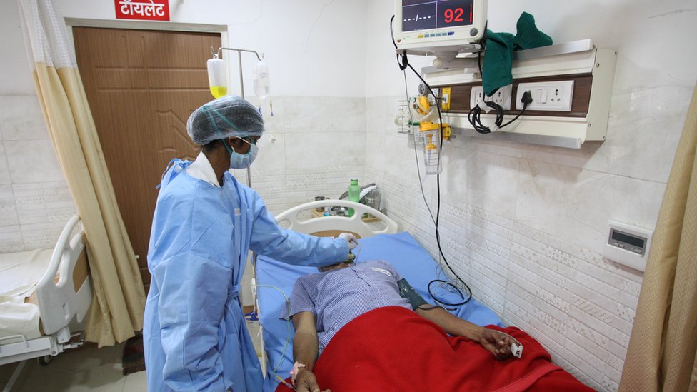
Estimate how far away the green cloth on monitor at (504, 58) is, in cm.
131.3
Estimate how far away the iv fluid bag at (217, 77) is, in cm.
211.5
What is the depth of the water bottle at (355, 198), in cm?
272.3
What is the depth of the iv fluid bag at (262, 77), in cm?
234.2
